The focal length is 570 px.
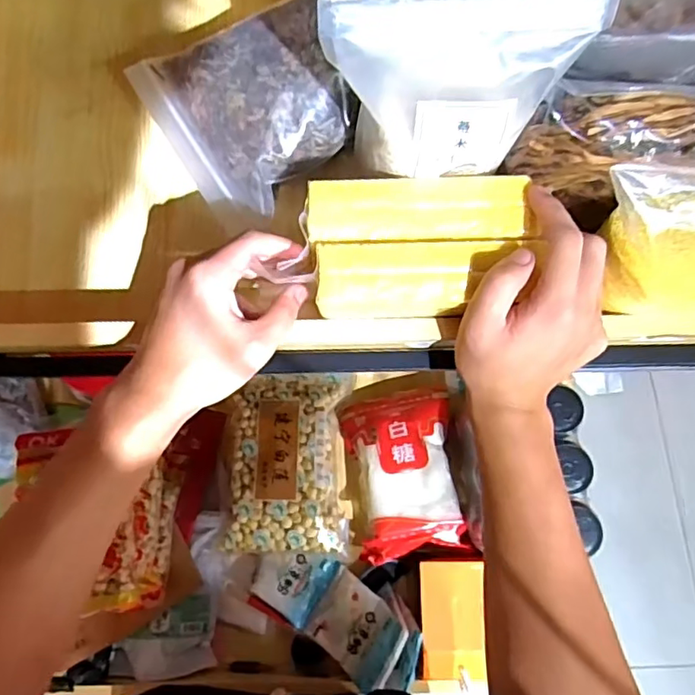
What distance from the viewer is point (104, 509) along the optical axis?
1.054 ft

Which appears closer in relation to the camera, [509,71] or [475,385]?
[509,71]

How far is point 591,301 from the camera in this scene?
34.9 centimetres

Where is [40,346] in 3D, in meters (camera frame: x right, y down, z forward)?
(-0.210, -0.001, 0.394)

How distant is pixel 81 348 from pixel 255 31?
247 mm

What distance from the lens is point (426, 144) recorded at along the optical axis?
0.34 meters

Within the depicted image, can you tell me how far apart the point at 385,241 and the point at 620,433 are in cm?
120.7

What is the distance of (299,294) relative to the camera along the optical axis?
1.259 feet

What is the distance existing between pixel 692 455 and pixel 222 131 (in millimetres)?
1259

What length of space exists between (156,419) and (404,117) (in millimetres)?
225

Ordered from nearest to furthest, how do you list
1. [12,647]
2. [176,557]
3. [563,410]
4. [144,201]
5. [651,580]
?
1. [12,647]
2. [144,201]
3. [563,410]
4. [176,557]
5. [651,580]

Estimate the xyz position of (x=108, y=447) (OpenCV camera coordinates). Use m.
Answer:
(-0.136, 0.057, 0.327)

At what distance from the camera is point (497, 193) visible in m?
0.37

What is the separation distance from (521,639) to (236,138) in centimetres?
36.3

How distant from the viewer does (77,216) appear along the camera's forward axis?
0.45 metres

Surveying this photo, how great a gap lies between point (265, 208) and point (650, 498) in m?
1.23

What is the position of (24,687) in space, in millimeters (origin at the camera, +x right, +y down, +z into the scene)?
(-162, 171, 288)

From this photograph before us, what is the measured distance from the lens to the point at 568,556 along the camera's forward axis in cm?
34.3

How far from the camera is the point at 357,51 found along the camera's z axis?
0.29 meters

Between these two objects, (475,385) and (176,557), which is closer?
(475,385)

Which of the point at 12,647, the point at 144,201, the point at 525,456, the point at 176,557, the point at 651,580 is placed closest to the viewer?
the point at 12,647

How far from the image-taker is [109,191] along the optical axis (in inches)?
17.94
